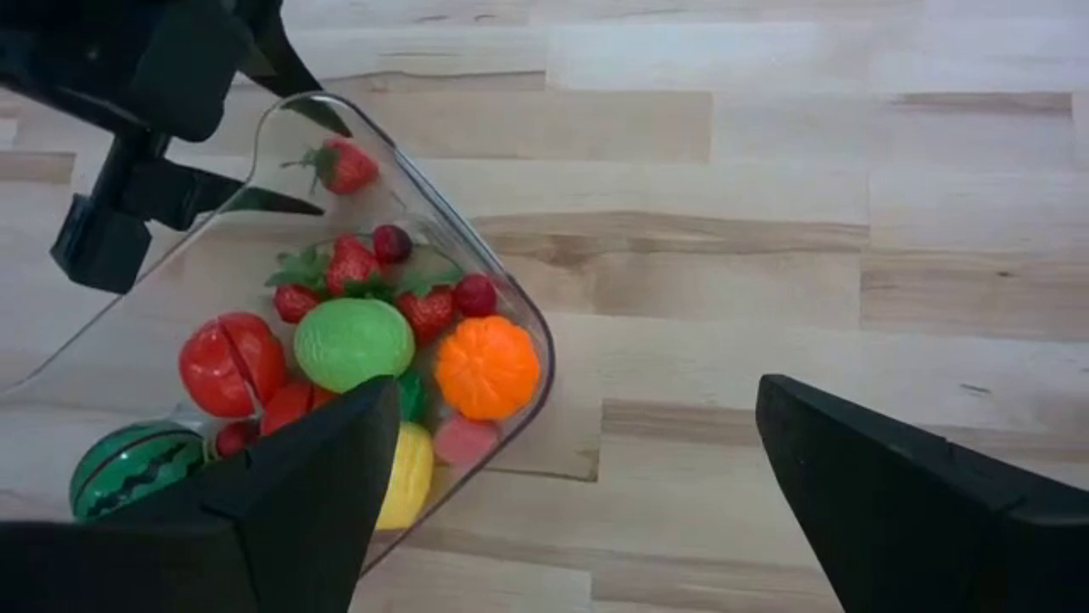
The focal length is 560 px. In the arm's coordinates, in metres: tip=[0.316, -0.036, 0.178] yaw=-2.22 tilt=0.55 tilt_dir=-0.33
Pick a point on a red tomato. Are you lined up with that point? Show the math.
Red tomato: pixel (232, 351)
Going straight down, the gripper lands at: (631, 395)
Offset right in the picture ≈ -0.200 m
Offset up in the picture ≈ 0.020 m
Picture right, in the arm's axes = (cos(yaw), sin(yaw)) = (cos(-2.22), sin(-2.22)) = (-0.605, -0.797)
Picture up, in the arm's axes = (-sin(yaw), cos(yaw)) = (0.797, -0.605)
Move = offset right × picture right + offset up × picture up = -0.200 × (-0.605, -0.797) + 0.020 × (0.797, -0.605) = (0.137, 0.147) m
Goal = tip + move = (0.316, -0.036) + (0.137, 0.147) = (0.453, 0.111) m
Length of the move = √(0.137² + 0.147²) = 0.201 m
Lined up (within 0.02 m)? 0.201 ≥ 0.02, so no
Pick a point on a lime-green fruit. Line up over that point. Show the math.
Lime-green fruit: pixel (353, 334)
Going straight down, the gripper lands at: (631, 395)
Offset right in the picture ≈ -0.129 m
Offset up in the picture ≈ 0.028 m
Picture right, in the arm's axes = (cos(yaw), sin(yaw)) = (cos(-2.22), sin(-2.22)) = (-0.605, -0.797)
Picture up, in the arm's axes = (-sin(yaw), cos(yaw)) = (0.797, -0.605)
Move = offset right × picture right + offset up × picture up = -0.129 × (-0.605, -0.797) + 0.028 × (0.797, -0.605) = (0.100, 0.086) m
Goal = tip + move = (0.316, -0.036) + (0.100, 0.086) = (0.416, 0.050) m
Length of the move = √(0.100² + 0.086²) = 0.132 m
Lined up before moving (within 0.02 m)? 0.132 ≥ 0.02, so no
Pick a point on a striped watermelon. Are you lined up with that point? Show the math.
Striped watermelon: pixel (145, 457)
Going straight down, the gripper lands at: (631, 395)
Offset right in the picture ≈ -0.231 m
Offset up in the picture ≈ -0.031 m
Picture right, in the arm's axes = (cos(yaw), sin(yaw)) = (cos(-2.22), sin(-2.22)) = (-0.605, -0.797)
Picture up, in the arm's axes = (-sin(yaw), cos(yaw)) = (0.797, -0.605)
Move = offset right × picture right + offset up × picture up = -0.231 × (-0.605, -0.797) + (-0.031) × (0.797, -0.605) = (0.115, 0.203) m
Goal = tip + move = (0.316, -0.036) + (0.115, 0.203) = (0.431, 0.167) m
Length of the move = √(0.115² + 0.203²) = 0.233 m
Lined up (within 0.02 m)? 0.233 ≥ 0.02, so no
